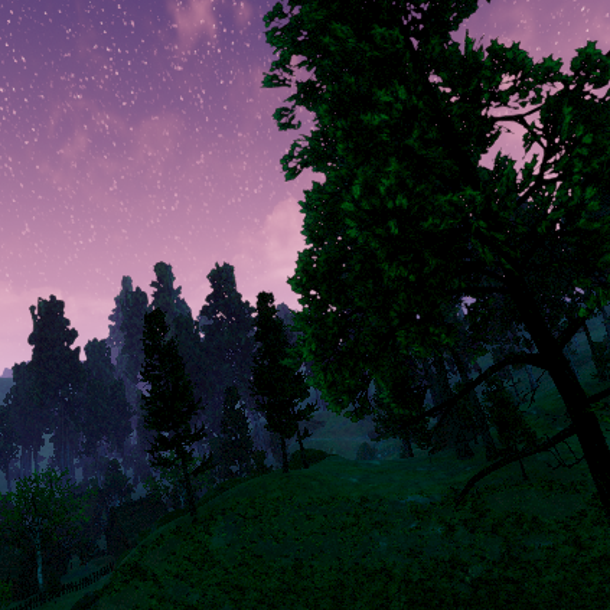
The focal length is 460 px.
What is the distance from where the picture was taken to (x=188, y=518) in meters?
35.6

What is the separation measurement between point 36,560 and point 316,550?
164 ft

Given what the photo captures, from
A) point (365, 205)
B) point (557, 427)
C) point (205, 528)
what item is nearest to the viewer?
point (365, 205)

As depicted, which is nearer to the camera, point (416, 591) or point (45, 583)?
point (416, 591)

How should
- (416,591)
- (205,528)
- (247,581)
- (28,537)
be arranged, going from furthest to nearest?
(28,537) → (205,528) → (247,581) → (416,591)

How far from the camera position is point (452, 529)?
98.1 feet

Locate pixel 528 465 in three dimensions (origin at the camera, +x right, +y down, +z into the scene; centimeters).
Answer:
(1658, 1199, 3667)

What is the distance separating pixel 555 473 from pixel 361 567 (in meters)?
15.5

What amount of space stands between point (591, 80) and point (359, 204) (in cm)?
331

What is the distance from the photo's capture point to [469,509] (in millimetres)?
31628

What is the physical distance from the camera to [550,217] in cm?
566

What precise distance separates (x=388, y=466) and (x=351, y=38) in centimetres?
4495

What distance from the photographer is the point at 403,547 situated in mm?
29514

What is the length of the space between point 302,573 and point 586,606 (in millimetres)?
16097

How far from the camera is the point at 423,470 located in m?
43.0

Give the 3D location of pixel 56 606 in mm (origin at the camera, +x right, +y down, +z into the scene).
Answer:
(-31917, 38415, 57496)

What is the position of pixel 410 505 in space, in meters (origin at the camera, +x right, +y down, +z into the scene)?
(7.28, 14.22, 34.02)

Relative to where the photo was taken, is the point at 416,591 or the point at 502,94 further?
the point at 416,591

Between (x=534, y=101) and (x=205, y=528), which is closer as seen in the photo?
(x=534, y=101)

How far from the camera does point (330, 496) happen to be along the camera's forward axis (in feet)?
121

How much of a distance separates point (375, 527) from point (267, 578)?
26.0ft

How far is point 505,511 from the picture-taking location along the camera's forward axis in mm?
30597

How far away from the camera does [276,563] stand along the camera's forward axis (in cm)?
3062
